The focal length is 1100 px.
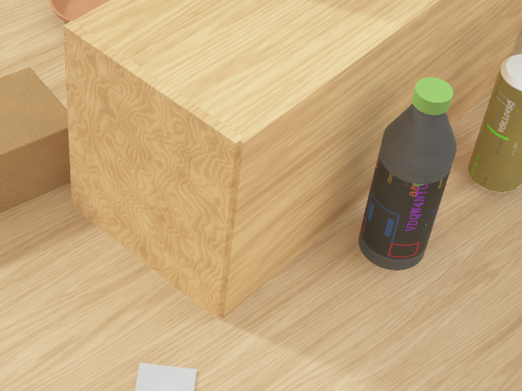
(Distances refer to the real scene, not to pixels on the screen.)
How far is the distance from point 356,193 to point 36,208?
0.290 m

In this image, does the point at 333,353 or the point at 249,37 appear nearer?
the point at 249,37

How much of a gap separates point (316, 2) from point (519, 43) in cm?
40.2

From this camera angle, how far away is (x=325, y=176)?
0.927m

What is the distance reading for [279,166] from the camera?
2.764 ft

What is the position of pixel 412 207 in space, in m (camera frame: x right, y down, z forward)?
(0.126, 0.010, 0.916)

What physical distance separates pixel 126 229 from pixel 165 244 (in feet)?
0.162

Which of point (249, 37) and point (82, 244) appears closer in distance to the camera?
point (249, 37)

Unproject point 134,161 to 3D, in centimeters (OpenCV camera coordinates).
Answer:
(-10.0, -2.7, 87.7)

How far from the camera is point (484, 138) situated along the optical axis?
1.020 m

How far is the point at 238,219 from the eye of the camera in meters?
0.837

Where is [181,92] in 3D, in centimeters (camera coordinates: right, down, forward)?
(-5.8, -7.5, 80.4)

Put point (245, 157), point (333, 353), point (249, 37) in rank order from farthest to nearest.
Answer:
1. point (333, 353)
2. point (249, 37)
3. point (245, 157)

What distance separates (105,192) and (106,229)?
1.85 inches

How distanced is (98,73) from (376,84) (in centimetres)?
22.7

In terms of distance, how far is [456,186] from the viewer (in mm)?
1054

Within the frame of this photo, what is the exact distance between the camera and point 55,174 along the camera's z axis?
0.991 metres

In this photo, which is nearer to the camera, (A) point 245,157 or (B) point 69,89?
(A) point 245,157

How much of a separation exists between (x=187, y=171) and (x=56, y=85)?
319mm

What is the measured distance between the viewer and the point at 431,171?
88.6 centimetres

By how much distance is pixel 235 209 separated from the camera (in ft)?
2.706

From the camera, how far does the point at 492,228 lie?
3.352 ft

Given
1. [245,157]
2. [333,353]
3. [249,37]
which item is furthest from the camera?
[333,353]
